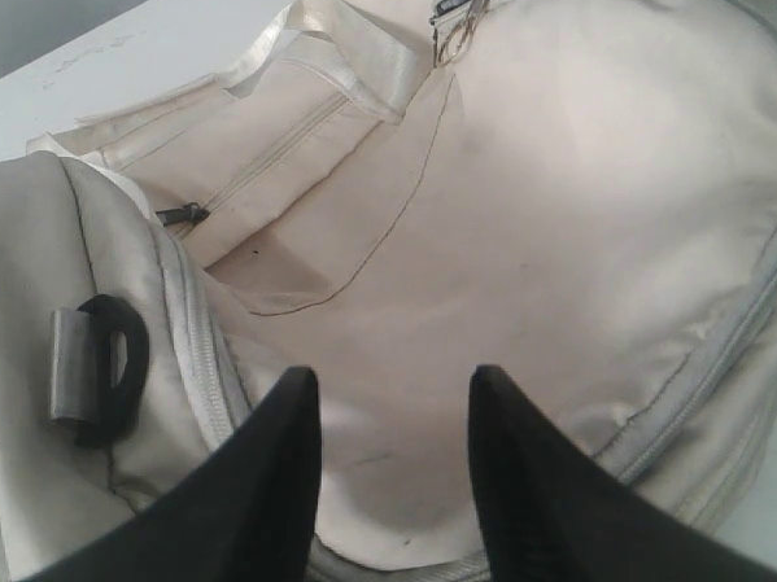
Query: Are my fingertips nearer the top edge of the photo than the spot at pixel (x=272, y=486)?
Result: Yes.
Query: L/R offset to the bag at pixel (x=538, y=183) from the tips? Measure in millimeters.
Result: 82 mm to the right.
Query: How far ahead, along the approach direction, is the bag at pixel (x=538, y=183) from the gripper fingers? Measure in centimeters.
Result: 23.2 cm.
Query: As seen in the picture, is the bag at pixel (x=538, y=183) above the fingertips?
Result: Yes.
